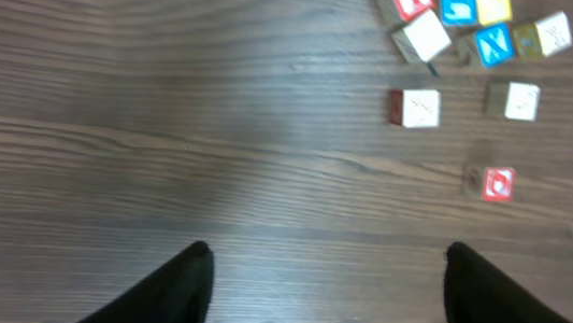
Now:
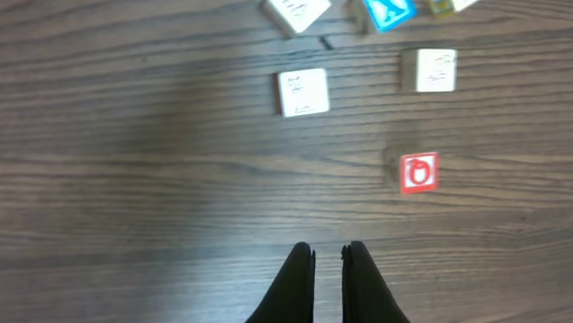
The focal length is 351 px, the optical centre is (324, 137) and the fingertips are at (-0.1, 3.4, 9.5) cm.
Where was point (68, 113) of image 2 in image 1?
[226, 105]
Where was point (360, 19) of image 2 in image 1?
[463, 54]
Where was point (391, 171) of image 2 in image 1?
[470, 181]
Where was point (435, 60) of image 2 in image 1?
[523, 93]
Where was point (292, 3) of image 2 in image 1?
[422, 37]
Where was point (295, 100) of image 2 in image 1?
[412, 114]
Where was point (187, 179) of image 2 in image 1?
[308, 169]
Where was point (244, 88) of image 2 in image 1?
[365, 99]
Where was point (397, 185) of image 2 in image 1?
[477, 193]
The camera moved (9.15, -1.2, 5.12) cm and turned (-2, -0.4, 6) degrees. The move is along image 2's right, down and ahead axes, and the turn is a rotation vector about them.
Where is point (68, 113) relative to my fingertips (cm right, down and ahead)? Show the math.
In image 1: (226, 105)
Lens distortion: small
Without the rotation = (226, 105) rotated by (2, 0.4, -6) degrees = (225, 103)
Parallax in x = 225 - 68 = 157 px
Pixels from centre = 225 - 324 = -99 px
Depth = (focal length * move right - pixels from centre * move ahead) / parallax = (351 * 9.15 - (-99) * 5.12) / 157 = (3211.65 - (-506.88)) / 157 = 3718.53 / 157 = 23.7 cm
Right of the camera ≈ -17.5 cm
Down from the camera ≈ -1.7 cm
From the fingertips = (right, down, depth) - fingertips = (-17.5, -1.7, 23.7) - (-0.1, 3.4, 9.5) = (-17.4, -5.1, 14.2) cm
Between the fingers? no
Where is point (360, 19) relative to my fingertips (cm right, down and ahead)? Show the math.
In image 1: (463, 54)
Lens distortion: small
Without the rotation = (463, 54) rotated by (2, 0.4, -6) degrees = (457, 26)
Parallax in x = 457 - 360 = 97 px
Pixels from centre = 457 - 324 = 133 px
Depth = (focal length * move right - pixels from centre * move ahead) / parallax = (351 * 9.15 - 133 * 5.12) / 97 = (3211.65 - 680.96) / 97 = 2530.69 / 97 = 26.1 cm
Right of the camera = (x - centre x) * depth / focal length = (360 - 324) * 26.1 / 351 = 2.7 cm
Down from the camera = (y - centre y) * depth / focal length = (19 - 137) * 26.1 / 351 = -8.8 cm
From the fingertips = (right, down, depth) - fingertips = (2.7, -8.8, 26.1) - (-0.1, 3.4, 9.5) = (2.8, -12.2, 16.6) cm
Between the fingers? no
